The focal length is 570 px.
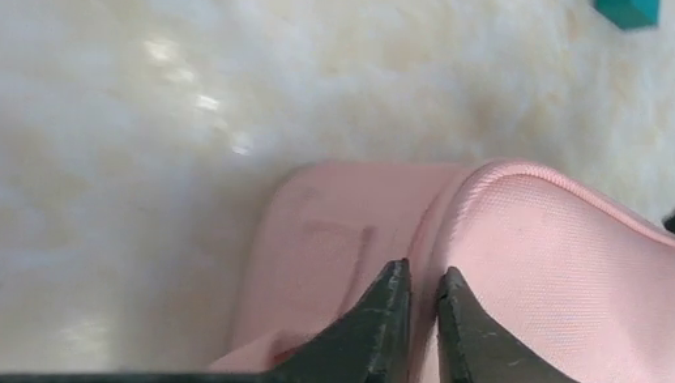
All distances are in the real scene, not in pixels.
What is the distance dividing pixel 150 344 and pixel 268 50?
115 millimetres

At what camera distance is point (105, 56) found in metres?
0.189

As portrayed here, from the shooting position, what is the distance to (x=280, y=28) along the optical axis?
22.6 cm

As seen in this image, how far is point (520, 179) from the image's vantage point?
160 millimetres

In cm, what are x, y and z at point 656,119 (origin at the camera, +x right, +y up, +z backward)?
(26.9, 6.1, -44.5)

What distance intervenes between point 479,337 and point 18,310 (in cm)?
14.6

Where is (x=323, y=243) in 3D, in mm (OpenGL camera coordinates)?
(-4, -16, -177)

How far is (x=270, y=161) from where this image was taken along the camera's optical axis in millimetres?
226

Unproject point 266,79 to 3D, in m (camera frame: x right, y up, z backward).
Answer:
(-0.026, 0.043, -0.223)

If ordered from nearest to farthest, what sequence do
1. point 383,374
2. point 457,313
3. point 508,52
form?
point 383,374 → point 457,313 → point 508,52

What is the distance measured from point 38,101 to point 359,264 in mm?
106

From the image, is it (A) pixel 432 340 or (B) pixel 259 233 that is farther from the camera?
(B) pixel 259 233

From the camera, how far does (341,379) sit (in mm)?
76

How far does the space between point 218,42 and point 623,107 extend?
0.324 m

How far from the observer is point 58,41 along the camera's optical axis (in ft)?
0.596

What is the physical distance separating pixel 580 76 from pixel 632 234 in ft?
0.644

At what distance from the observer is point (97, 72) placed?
0.618 feet

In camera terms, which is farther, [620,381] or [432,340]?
[620,381]

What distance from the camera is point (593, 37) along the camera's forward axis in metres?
0.372

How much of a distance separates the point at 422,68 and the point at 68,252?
0.171 metres

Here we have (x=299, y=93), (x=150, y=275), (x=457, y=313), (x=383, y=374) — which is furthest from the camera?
(x=299, y=93)

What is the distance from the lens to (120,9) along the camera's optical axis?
0.191m
